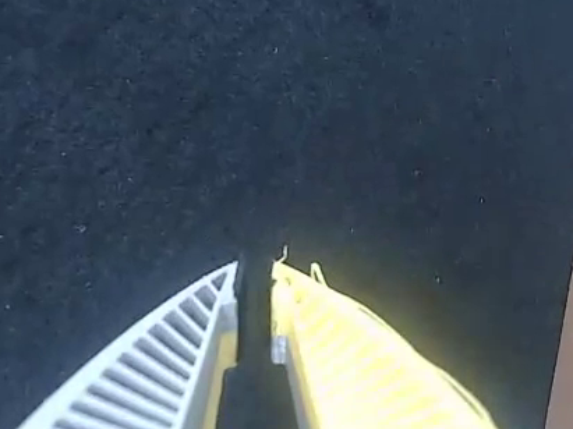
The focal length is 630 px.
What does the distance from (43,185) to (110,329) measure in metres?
0.045

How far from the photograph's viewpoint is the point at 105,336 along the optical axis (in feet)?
0.565

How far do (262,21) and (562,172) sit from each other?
0.126 meters

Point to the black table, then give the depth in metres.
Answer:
(166, 49), 0.209 metres

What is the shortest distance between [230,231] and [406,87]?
0.293 feet

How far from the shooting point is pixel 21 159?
0.184 metres

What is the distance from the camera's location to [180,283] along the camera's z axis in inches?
7.22

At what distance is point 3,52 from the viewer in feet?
0.637

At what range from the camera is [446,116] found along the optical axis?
0.231m

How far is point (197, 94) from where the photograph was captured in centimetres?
20.6

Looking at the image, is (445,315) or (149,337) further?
(445,315)

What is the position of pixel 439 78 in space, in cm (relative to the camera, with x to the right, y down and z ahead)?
(5.8, -5.2, 23.7)

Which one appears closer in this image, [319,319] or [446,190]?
[319,319]

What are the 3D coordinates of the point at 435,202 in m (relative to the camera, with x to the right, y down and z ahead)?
(0.052, -0.004, 0.216)

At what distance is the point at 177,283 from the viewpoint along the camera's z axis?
0.183m

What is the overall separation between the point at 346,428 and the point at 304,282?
0.150 ft

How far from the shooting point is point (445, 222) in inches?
8.44

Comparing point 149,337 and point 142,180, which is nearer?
point 149,337
